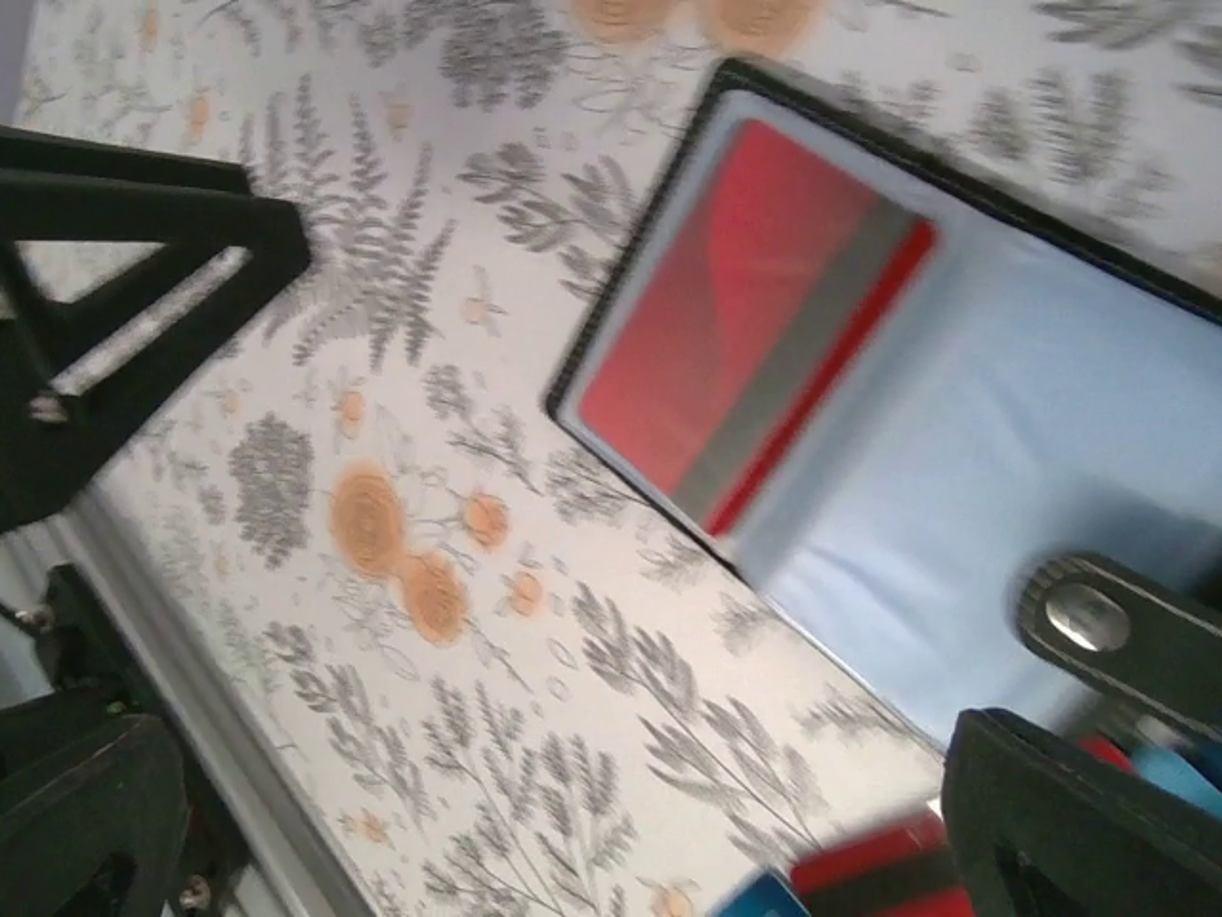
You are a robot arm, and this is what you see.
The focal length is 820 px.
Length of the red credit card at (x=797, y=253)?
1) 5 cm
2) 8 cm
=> 2) 8 cm
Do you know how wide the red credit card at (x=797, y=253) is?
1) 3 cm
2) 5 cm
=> 2) 5 cm
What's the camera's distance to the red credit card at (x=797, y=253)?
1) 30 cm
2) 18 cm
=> 2) 18 cm
